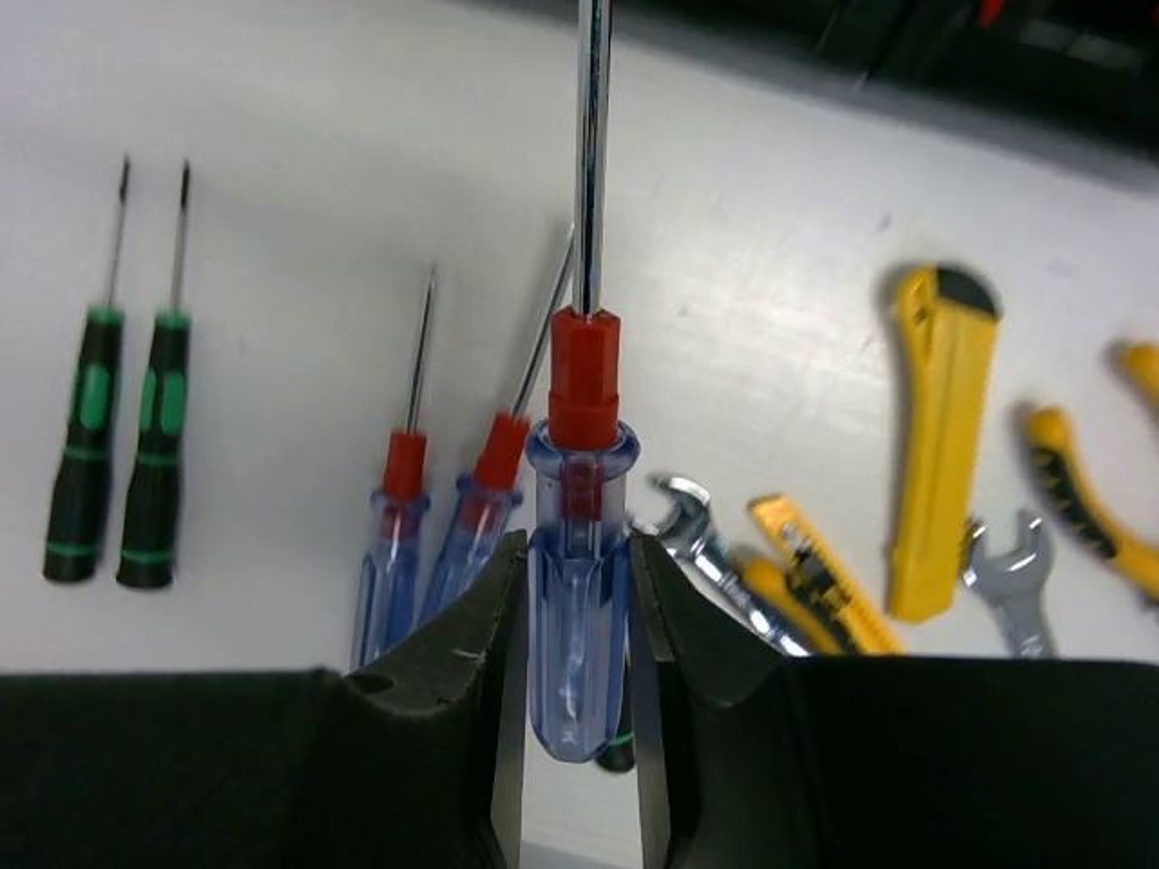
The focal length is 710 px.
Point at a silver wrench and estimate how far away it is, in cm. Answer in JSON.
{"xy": [1007, 580], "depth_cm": 25.4}
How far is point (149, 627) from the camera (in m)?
0.264
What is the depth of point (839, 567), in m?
0.253
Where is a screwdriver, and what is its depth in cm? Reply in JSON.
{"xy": [82, 487], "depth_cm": 24.2}
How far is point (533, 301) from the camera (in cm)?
23.8
